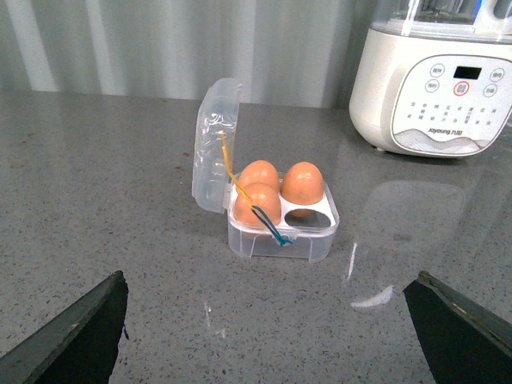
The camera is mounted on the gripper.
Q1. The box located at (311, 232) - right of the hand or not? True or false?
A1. True.

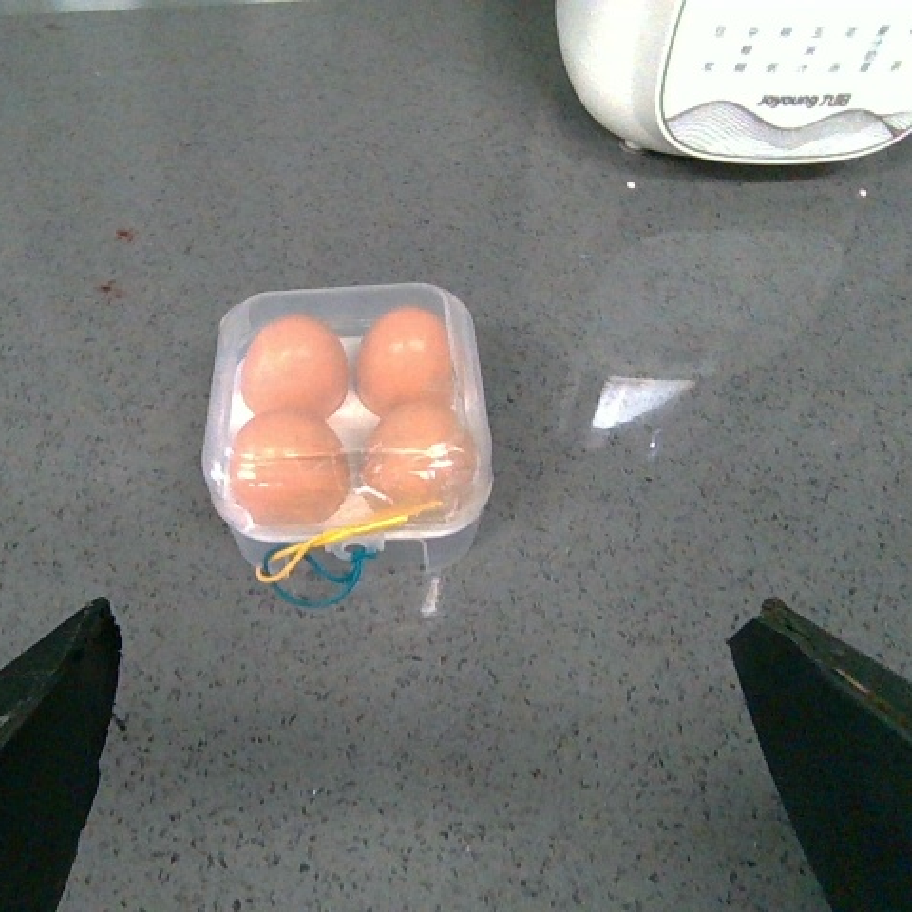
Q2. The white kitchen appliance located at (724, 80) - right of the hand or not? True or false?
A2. True.

